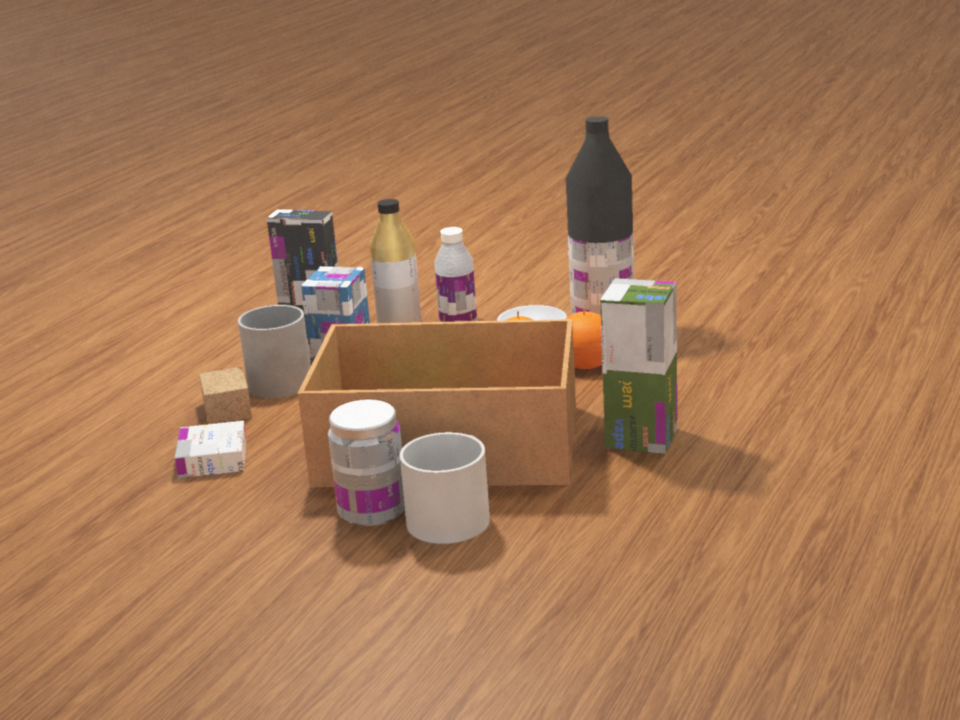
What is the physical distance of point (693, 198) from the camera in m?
2.527

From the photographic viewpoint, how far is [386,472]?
1.518 m

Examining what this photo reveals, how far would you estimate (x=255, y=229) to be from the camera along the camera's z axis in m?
2.527

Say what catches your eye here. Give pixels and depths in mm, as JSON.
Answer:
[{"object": "box", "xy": [333, 302], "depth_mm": 1896}]

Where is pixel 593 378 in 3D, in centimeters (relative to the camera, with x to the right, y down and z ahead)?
(14.9, 2.4, 185.5)

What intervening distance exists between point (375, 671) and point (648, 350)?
1.680 ft

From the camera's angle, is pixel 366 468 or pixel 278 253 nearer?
pixel 366 468

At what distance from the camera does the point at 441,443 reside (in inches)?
60.98

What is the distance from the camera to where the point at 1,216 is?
8.867 feet

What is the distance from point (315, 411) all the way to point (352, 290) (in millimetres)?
347

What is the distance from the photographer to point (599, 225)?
1.864 m

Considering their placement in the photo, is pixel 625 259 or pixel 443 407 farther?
pixel 625 259

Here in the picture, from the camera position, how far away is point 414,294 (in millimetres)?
2009

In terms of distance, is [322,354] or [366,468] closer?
[366,468]

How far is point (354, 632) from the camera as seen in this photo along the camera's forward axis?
53.53 inches

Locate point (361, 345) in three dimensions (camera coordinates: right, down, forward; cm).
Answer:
(-14.8, -1.8, 176.7)

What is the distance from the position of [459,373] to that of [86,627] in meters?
0.576

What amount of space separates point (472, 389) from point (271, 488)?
0.270 m
